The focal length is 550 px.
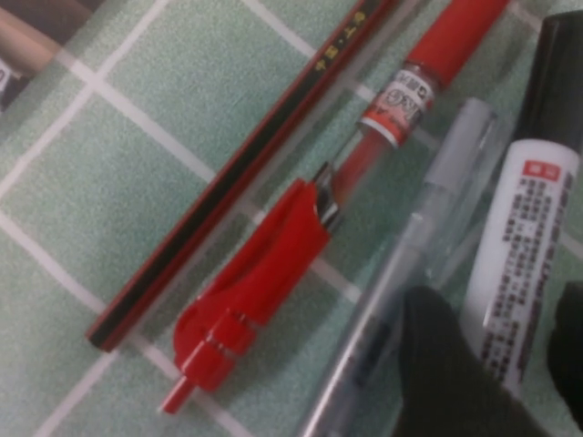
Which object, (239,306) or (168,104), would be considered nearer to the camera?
(239,306)

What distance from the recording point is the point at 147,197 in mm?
135

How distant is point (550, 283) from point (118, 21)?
0.408ft

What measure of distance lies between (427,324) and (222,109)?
0.242ft

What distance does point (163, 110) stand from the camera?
0.139m

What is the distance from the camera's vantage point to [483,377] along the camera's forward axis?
0.278ft

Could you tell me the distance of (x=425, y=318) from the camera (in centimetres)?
10.1

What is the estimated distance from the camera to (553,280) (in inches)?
5.07

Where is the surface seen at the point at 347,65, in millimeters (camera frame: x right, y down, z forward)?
(16, -40, 137)

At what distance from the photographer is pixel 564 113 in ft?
0.366

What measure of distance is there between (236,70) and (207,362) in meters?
0.072

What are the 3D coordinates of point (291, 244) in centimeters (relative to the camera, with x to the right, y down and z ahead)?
(0.2, 0.4, 12.1)

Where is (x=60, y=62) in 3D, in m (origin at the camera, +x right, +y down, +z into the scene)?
(-0.057, -0.041, 0.141)

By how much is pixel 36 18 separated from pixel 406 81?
95 mm

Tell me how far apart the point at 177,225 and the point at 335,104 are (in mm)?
49

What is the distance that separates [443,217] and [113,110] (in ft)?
0.277

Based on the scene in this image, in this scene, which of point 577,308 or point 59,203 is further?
point 59,203

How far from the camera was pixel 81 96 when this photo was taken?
14.0 cm

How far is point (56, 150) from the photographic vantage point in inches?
5.43

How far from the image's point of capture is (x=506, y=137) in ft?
0.432

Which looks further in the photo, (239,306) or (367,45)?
(367,45)
